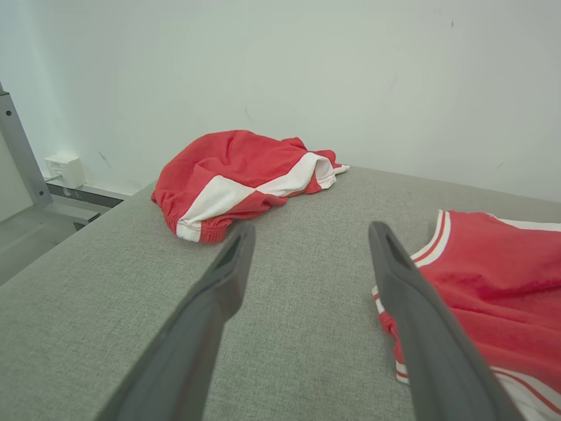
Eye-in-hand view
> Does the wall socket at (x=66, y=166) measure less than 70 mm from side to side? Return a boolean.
False
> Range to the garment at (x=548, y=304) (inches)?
About 8.9 in.
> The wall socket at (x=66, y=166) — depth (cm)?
About 80.8 cm.
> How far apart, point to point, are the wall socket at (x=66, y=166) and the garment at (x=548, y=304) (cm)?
About 110.4 cm.
